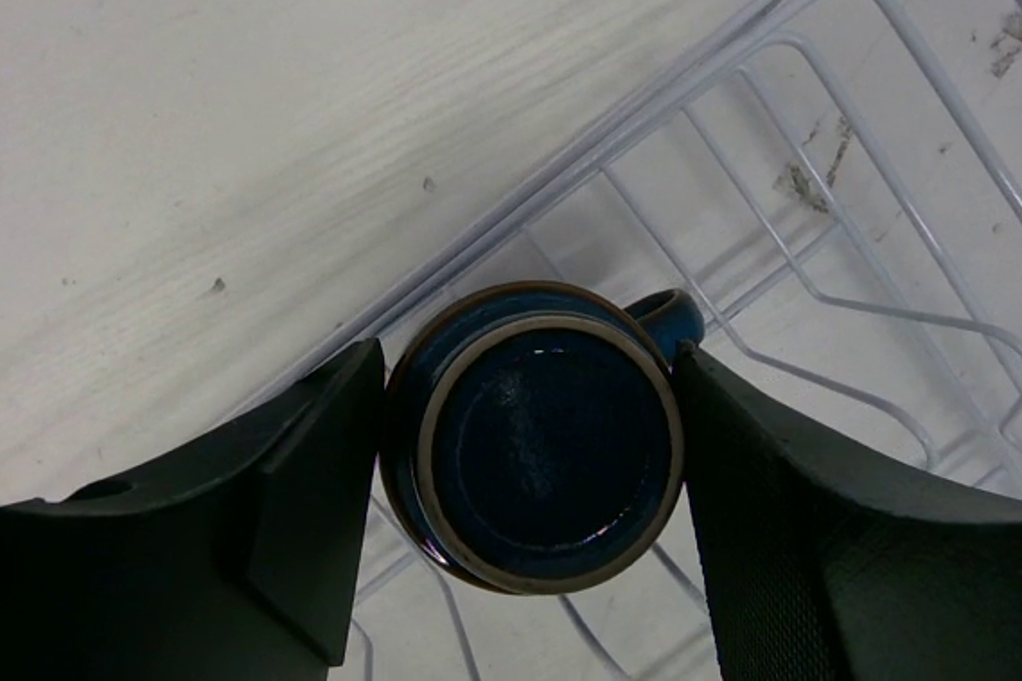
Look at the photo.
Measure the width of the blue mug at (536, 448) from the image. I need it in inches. Roughly 2.2 inches.
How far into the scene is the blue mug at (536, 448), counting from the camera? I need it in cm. The depth is 12.9 centimeters.
